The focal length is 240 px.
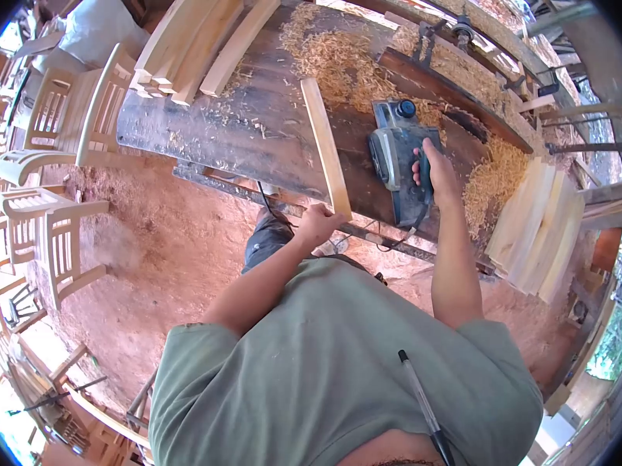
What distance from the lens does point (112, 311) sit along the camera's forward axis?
52.82 inches

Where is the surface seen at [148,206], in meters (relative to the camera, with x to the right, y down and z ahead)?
(-1.039, -0.173, 1.269)

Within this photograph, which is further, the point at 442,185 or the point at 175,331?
the point at 442,185

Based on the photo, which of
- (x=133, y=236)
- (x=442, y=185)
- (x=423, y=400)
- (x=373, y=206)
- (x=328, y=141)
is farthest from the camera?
(x=133, y=236)

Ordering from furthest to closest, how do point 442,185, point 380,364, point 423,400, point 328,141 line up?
point 328,141 > point 442,185 > point 380,364 > point 423,400

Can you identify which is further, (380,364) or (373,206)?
(373,206)

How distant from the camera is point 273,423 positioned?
149 mm

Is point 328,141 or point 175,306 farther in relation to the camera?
point 175,306

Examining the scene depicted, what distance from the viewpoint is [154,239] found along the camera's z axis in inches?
51.49

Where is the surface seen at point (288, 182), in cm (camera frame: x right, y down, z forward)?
(-5.6, -12.7, 59.4)

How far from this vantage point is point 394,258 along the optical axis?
1.330 meters

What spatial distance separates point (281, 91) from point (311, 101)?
10.1 cm

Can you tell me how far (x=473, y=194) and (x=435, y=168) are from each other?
33.6 centimetres

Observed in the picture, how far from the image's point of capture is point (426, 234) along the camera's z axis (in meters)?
0.616

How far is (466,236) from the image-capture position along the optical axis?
1.260 feet

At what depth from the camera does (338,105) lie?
1.843ft

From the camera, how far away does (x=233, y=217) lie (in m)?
1.332

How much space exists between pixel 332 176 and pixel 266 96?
28.0 centimetres

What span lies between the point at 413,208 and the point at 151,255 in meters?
1.537

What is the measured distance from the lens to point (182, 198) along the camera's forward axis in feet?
4.235

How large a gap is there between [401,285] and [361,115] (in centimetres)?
117.0

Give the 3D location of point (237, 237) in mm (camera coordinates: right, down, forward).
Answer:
(-427, 24, 1347)

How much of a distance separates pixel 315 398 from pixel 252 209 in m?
1.212
